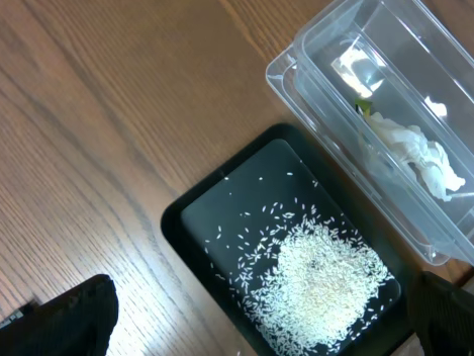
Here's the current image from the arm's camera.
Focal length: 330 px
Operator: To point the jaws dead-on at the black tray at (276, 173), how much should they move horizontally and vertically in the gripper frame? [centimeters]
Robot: right by 1.9, then down by 10.3
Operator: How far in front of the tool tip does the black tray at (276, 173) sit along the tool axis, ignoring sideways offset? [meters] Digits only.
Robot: 0.289
